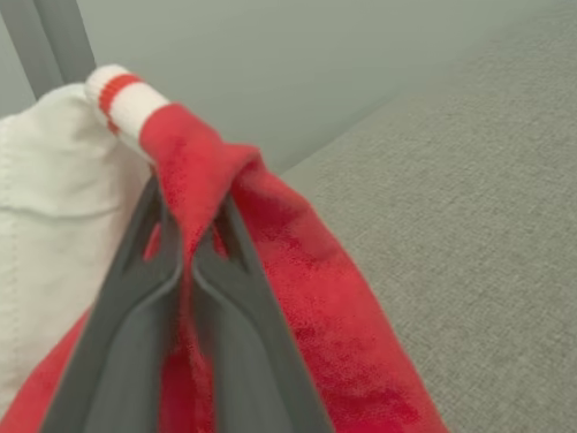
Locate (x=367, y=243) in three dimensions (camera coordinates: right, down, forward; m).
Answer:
(0.040, 0.014, 0.316)

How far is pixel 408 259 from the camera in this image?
30.4 cm

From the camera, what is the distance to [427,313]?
0.897 ft

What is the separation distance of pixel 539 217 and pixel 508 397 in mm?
115

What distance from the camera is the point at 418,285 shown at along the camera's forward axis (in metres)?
0.29

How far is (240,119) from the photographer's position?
65.0 centimetres

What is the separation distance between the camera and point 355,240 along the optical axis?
1.051 feet

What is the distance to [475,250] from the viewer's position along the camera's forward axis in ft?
0.99

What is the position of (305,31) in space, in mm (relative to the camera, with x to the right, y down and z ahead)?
(21, -219, 669)

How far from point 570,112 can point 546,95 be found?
27 mm

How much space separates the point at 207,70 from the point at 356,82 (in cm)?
24.1

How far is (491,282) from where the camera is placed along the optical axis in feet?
0.94

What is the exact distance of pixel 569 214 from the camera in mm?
318

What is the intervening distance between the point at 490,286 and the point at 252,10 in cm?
42.2

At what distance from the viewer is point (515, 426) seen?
22.7 cm

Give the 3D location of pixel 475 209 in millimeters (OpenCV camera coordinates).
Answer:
(98, -5, 331)
